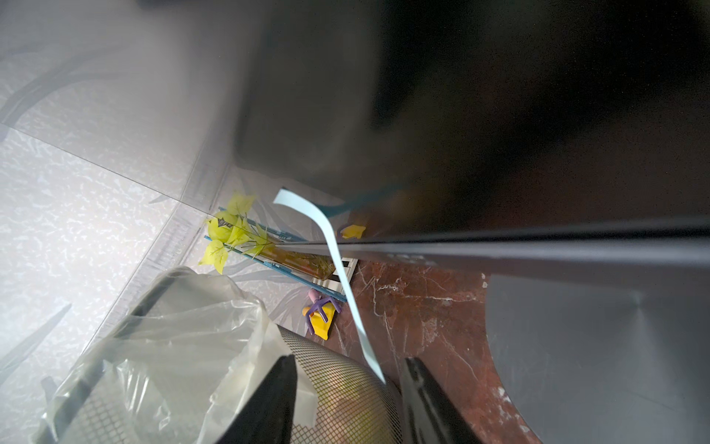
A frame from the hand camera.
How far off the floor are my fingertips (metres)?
0.175 metres
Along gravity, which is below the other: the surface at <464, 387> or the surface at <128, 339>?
The surface at <464, 387>
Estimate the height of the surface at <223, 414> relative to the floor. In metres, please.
0.200 metres
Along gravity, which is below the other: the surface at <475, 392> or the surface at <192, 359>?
The surface at <475, 392>
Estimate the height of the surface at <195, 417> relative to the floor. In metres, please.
0.210 metres
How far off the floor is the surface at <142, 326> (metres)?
0.258 metres
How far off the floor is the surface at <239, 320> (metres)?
0.208 metres
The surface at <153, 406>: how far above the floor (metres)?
0.231 metres
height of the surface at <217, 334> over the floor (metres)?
0.217 metres
